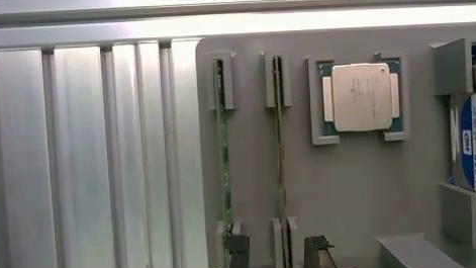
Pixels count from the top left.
Input: Where should a robot be, right or left of the square silver processor, to push it away from the side edge of the picture it's nearest?
Output: right
Input: Suppose another picture is butted against this photo's right edge. Is the square silver processor nearer that shared border than the opposite edge?
Output: yes
